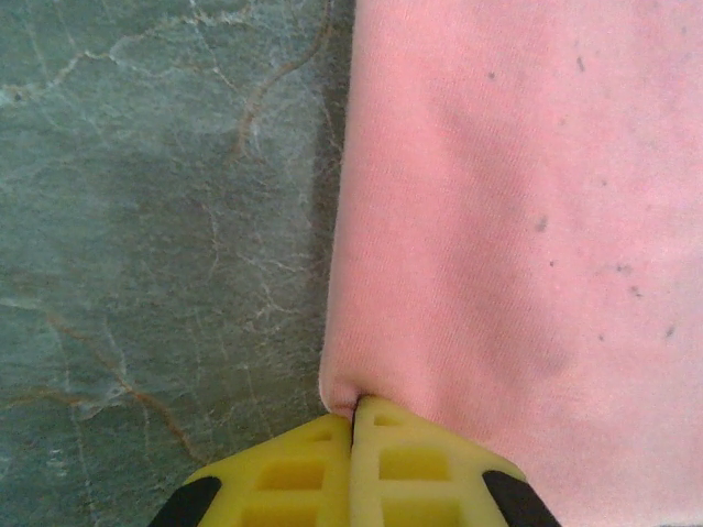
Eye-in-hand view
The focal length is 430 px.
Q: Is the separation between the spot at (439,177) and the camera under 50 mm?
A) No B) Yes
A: A
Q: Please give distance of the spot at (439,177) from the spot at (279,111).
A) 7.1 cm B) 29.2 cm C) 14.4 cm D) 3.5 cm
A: D
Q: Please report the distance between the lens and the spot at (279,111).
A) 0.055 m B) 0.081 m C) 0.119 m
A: B
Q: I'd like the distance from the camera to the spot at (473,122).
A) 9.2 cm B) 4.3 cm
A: A
